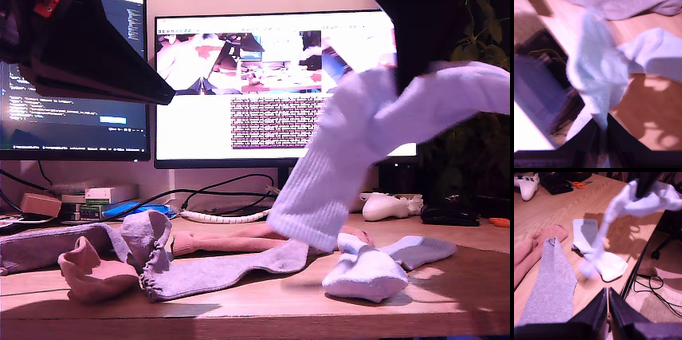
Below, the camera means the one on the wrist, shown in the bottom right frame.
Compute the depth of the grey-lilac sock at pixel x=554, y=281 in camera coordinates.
I'd estimate 0.314 metres.
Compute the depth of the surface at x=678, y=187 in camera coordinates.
I'd estimate 1.188 metres.
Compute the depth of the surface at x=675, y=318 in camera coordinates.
I'd estimate 1.076 metres.
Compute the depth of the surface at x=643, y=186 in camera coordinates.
I'd estimate 0.234 metres.
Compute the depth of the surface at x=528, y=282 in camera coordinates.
I'd estimate 0.315 metres.
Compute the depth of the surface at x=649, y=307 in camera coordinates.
I'd estimate 1.116 metres.
